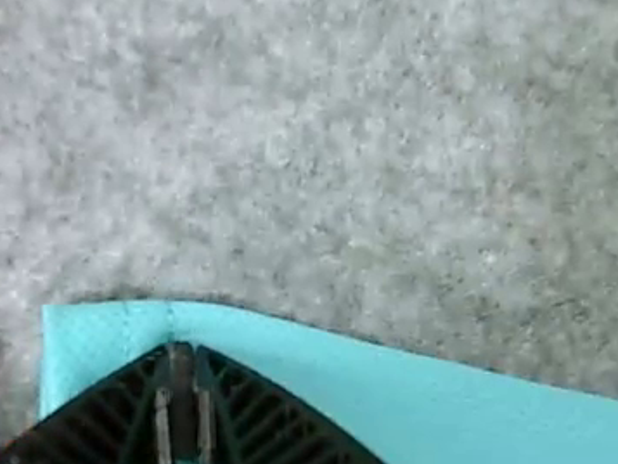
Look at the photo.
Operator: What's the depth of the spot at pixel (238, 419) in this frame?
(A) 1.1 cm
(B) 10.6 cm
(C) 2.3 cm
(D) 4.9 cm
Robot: (B)
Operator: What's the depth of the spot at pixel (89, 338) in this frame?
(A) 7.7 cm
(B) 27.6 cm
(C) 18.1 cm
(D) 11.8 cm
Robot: (D)
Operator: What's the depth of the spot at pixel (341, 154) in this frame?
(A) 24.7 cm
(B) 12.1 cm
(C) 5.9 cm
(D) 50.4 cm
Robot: (B)
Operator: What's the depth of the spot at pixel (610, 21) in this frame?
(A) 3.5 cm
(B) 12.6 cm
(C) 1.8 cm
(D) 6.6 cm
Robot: (B)
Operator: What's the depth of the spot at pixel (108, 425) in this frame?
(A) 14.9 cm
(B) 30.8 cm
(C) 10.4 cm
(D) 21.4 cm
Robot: (C)
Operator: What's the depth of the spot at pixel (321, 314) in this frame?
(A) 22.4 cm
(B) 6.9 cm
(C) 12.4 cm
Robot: (C)
